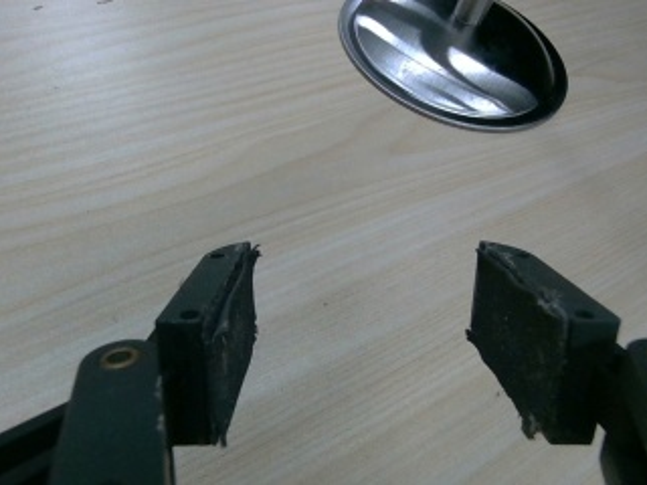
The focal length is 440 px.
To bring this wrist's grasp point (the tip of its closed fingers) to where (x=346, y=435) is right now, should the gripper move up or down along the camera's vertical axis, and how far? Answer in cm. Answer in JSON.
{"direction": "down", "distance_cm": 5.7}

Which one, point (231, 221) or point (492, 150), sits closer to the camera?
point (231, 221)

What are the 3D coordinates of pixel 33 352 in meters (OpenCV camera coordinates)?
(-0.094, 0.036, 0.142)

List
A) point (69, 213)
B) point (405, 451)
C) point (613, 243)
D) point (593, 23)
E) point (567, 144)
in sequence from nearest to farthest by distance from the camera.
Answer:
1. point (405, 451)
2. point (69, 213)
3. point (613, 243)
4. point (567, 144)
5. point (593, 23)

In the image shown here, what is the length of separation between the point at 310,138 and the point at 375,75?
0.063m

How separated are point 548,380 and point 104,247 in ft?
0.503

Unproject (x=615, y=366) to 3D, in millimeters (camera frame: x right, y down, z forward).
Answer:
(46, 20, 69)

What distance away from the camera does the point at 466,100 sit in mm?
247

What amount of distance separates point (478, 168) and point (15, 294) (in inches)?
8.16

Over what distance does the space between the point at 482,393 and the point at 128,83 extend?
0.209 meters

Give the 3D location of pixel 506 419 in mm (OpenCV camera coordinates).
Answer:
(67, 65, 159)

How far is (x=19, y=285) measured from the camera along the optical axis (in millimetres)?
153

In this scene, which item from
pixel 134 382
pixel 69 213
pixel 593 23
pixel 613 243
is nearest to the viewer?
pixel 134 382

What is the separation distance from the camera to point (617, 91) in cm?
28.8

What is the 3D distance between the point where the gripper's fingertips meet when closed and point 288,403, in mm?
63

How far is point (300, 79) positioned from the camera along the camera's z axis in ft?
0.773

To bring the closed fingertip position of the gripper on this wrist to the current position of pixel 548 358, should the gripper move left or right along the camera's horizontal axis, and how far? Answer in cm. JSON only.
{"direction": "right", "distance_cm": 2.7}

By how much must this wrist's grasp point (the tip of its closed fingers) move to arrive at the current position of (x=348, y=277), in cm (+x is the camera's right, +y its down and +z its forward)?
(-0.1, 0.7, 6.5)

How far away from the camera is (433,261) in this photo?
0.622 feet

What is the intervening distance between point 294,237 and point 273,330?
0.041 metres

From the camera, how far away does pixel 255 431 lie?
0.142 metres

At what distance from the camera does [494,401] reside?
6.37 inches

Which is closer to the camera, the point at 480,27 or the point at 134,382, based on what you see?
the point at 134,382

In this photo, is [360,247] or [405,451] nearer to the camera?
[405,451]

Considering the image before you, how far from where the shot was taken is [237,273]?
8.5cm

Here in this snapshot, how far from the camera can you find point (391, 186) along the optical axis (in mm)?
208

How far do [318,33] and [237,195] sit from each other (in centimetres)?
13.0
